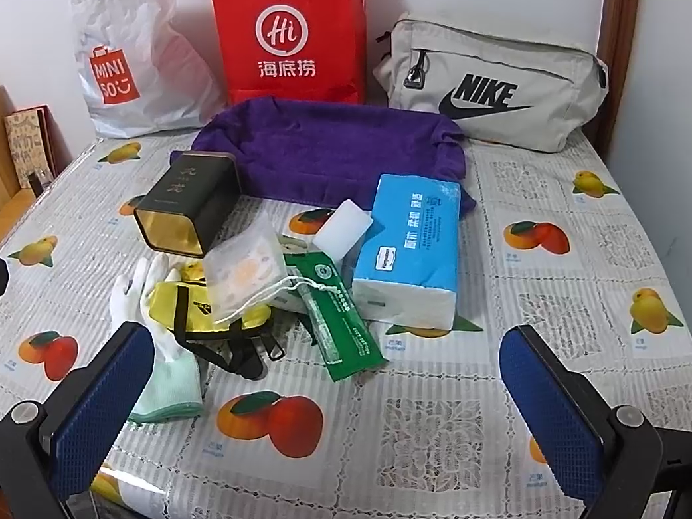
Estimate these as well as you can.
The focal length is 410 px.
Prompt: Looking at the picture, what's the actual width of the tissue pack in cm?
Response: 8.5cm

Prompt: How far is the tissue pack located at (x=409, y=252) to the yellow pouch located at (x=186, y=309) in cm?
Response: 19.8cm

